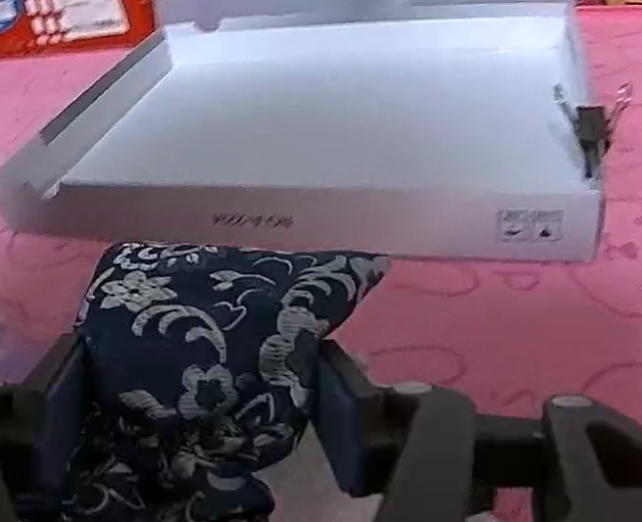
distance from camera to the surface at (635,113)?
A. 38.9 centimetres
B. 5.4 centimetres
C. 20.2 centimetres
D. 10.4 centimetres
A.
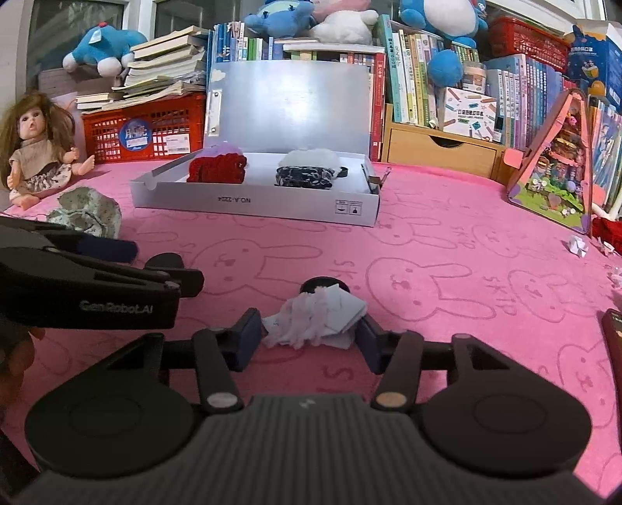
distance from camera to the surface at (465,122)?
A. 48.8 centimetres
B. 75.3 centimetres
A.
